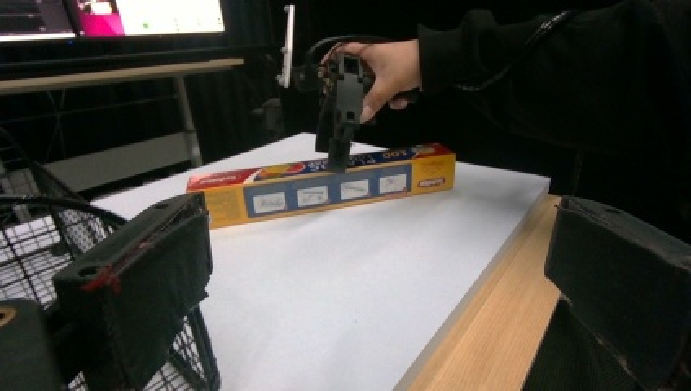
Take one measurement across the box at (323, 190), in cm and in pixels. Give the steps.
Real size ≈ 6.2 cm
Opposite edges: (320, 160), (326, 208)
Apparent size = √((326 - 320)² + (208 - 160)²) = 48 px
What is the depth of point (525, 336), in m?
0.281
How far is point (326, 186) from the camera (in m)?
0.440
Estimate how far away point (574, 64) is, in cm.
32.0
